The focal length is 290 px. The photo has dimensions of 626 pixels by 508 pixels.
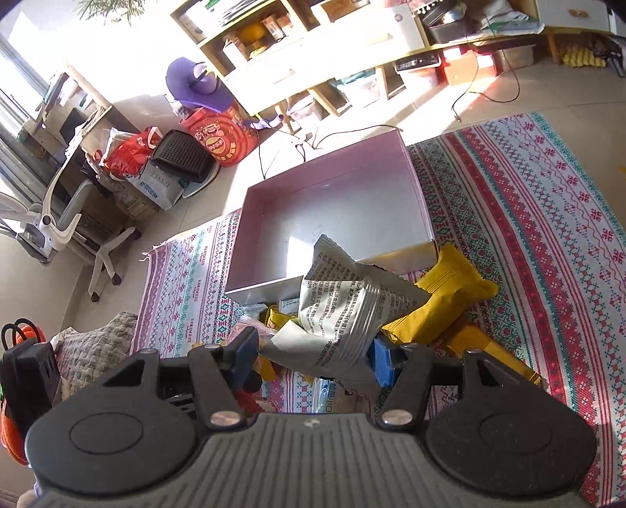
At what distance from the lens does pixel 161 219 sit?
1511mm

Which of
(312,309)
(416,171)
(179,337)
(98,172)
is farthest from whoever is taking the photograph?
(98,172)

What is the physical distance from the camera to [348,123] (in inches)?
42.12

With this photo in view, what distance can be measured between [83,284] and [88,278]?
0.254 feet

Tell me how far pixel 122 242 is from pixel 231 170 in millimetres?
1008

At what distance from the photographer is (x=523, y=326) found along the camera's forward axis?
0.20 meters

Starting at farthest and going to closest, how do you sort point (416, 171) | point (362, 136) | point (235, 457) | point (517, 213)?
point (362, 136) → point (416, 171) → point (517, 213) → point (235, 457)

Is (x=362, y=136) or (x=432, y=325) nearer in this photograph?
(x=432, y=325)

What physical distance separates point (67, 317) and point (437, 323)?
2425 mm

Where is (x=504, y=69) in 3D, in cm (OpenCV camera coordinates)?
(79.5, -80.3, 78.2)

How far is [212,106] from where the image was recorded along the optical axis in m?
1.08

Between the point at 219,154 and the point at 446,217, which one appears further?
the point at 219,154

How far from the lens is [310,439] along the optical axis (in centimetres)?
5.0

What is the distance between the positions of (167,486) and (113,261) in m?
2.04

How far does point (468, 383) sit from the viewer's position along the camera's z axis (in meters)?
0.07

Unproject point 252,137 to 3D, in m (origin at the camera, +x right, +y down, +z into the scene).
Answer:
(-0.281, -0.627, 1.310)

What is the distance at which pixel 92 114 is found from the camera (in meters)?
1.14

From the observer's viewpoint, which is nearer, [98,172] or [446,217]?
[446,217]

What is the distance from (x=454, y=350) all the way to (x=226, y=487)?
0.23 meters

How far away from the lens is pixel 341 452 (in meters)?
0.05

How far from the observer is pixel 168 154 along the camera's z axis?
1284 millimetres

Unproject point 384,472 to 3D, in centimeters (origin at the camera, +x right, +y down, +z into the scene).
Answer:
(1.3, 3.6, 4.0)

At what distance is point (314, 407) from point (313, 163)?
1.064ft
